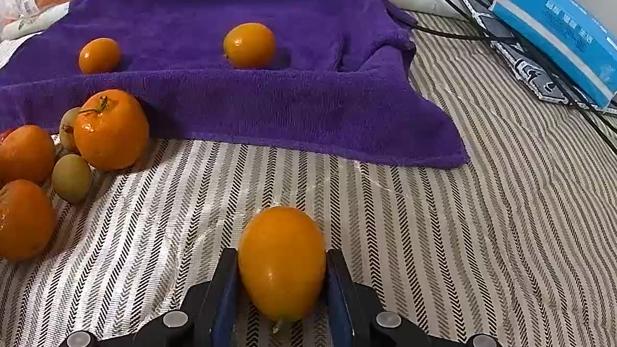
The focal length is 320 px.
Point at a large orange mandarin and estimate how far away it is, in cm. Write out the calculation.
Position in the image: (282, 246)
Edges: (238, 264), (325, 264)
Size in pixels = 325 - 238 = 87 px
Real size: about 2.9 cm
Distance = focal length * real size / size in pixels = 320 * 2.9 / 87 = 10.7 cm
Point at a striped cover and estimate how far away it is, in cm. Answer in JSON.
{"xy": [539, 244], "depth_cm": 12.5}
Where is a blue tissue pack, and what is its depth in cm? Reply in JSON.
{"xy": [531, 4], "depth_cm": 20.4}
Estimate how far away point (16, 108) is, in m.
0.177
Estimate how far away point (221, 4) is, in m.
0.300
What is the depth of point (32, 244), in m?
0.117
